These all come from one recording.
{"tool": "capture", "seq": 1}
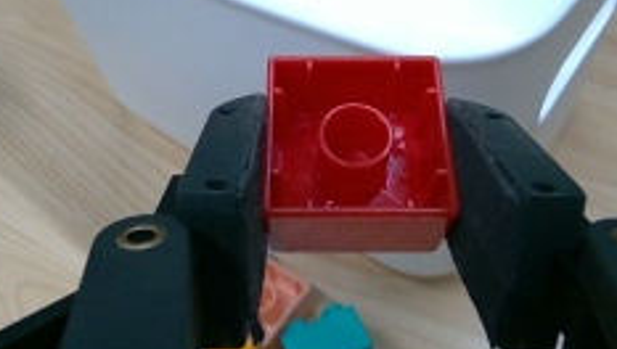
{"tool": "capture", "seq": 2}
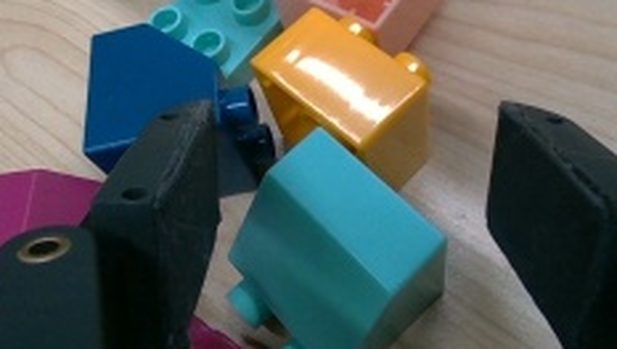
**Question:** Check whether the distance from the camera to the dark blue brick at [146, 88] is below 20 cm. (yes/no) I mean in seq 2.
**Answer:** Yes

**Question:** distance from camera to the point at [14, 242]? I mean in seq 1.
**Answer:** 31.3 cm

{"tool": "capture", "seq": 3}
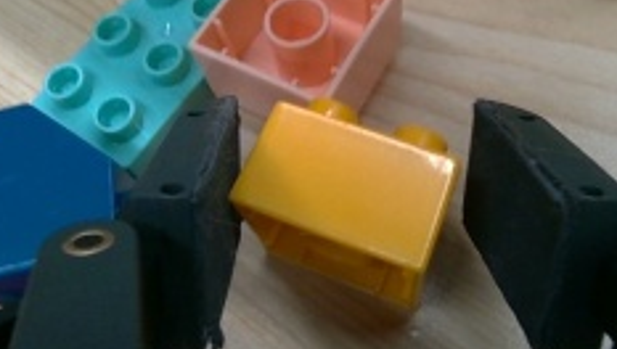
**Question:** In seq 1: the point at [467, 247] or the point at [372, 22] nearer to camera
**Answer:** The point at [467, 247]

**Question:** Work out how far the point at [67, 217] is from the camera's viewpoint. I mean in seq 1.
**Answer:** 31.9 cm

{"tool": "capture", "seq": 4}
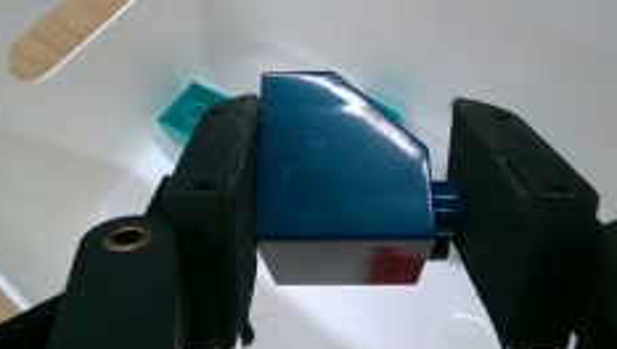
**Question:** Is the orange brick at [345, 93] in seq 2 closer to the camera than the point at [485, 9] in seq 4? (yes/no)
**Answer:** Yes

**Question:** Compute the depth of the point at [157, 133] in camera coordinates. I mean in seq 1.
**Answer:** 34.7 cm

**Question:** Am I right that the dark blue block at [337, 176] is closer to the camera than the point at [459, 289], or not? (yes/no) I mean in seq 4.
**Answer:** Yes

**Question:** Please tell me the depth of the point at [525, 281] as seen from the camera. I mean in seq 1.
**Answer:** 7.7 cm

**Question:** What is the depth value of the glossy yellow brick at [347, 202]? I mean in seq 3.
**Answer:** 8.0 cm

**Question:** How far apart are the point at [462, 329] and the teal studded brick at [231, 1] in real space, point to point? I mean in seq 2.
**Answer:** 9.6 cm

